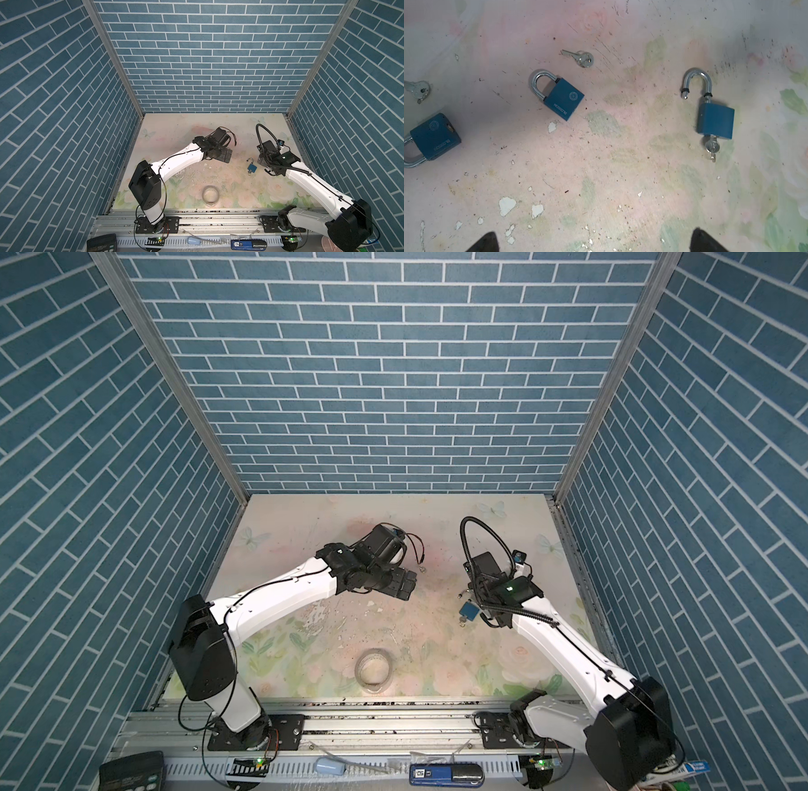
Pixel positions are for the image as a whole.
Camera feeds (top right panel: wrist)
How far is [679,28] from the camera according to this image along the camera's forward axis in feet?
0.930

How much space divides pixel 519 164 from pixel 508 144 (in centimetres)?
2.5

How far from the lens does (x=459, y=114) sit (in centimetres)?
21.9

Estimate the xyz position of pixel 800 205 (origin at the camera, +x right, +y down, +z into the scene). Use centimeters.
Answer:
(27.9, 10.7, 30.1)

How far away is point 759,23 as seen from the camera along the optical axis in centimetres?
31.0

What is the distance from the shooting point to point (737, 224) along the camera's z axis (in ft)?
0.917

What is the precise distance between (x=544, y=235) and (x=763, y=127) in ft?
1.085

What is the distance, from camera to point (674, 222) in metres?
0.262

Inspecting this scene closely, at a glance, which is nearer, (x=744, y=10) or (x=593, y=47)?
(x=593, y=47)

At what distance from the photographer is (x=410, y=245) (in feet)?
0.656

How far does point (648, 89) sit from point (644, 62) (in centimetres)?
3.5

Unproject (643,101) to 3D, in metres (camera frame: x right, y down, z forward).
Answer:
(0.049, -0.030, 0.265)

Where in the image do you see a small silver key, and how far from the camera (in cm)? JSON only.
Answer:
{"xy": [710, 147], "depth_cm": 27.5}

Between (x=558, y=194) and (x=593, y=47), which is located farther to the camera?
(x=593, y=47)

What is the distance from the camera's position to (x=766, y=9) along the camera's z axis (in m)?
0.314

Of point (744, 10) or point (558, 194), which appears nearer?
point (558, 194)

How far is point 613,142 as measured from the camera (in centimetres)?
25.3

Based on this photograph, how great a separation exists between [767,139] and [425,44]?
46.5 centimetres
